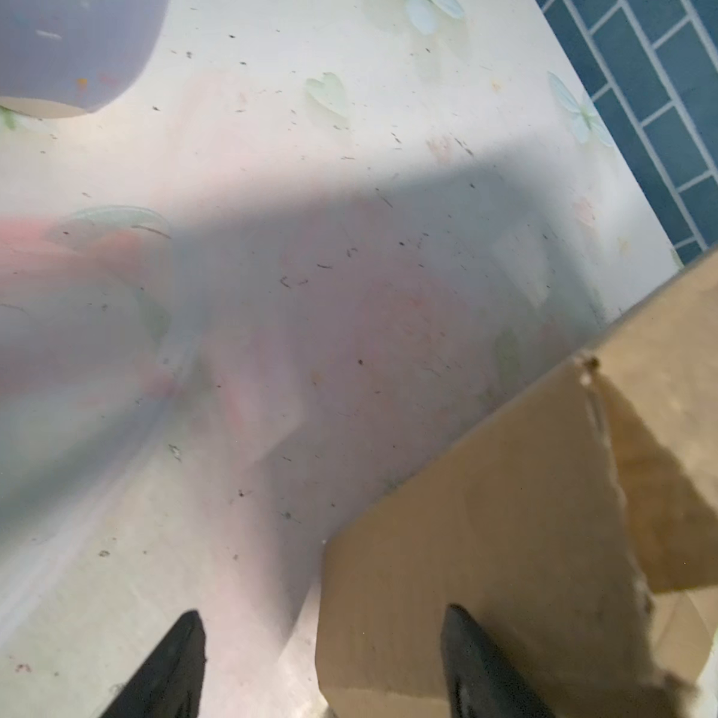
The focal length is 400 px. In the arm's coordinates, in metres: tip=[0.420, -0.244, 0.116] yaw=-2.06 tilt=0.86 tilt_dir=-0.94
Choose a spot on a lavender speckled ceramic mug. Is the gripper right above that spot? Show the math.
Lavender speckled ceramic mug: at (46, 55)
Spot straight below the gripper: (212, 574)
Gap right in the picture ≈ -0.084 m
Gap up in the picture ≈ 0.175 m
Picture right, in the arm's axes = (cos(yaw), sin(yaw)) = (cos(-2.06), sin(-2.06)) = (-0.470, -0.883)
Picture up, in the arm's axes = (-sin(yaw), cos(yaw)) = (0.883, -0.470)
Move = gap right × picture right + gap up × picture up = -0.084 × (-0.470, -0.883) + 0.175 × (0.883, -0.470) = (0.194, -0.008) m
Target = tip + move = (0.420, -0.244) + (0.194, -0.008) = (0.614, -0.252) m
Length of the move = √(0.194² + (-0.008)²) = 0.194 m
Lined up (within 0.02 m)? 0.194 ≥ 0.02, so no
